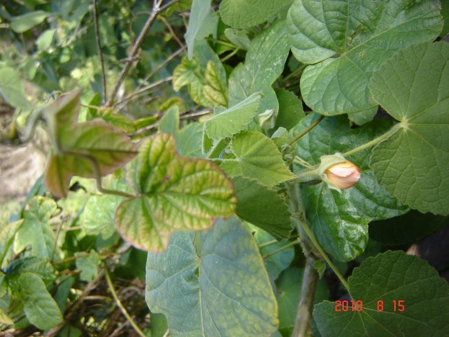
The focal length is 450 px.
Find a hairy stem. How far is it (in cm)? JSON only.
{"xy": [374, 141], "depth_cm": 23.7}
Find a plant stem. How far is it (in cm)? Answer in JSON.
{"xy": [324, 253], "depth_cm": 26.3}
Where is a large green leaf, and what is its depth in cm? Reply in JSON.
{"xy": [351, 202], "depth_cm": 26.4}
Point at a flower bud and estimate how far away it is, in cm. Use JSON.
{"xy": [338, 172], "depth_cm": 22.4}
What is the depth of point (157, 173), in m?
0.201
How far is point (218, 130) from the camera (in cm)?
25.5
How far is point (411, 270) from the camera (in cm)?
25.0
